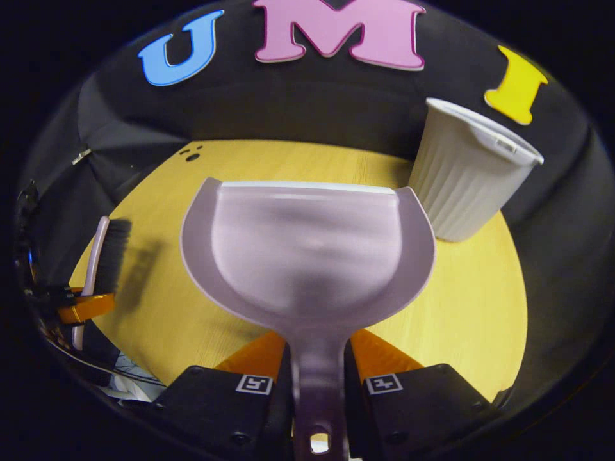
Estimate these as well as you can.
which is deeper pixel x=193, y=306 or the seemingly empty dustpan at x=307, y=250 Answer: Pixel x=193, y=306
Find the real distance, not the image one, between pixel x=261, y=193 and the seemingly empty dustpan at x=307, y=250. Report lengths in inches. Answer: 3.1 inches
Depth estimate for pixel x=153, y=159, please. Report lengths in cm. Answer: 47.8 centimeters
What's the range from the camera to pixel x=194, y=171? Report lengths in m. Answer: 0.398 meters
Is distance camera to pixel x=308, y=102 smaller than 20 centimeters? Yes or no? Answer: No
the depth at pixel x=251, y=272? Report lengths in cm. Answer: 16.5 centimeters
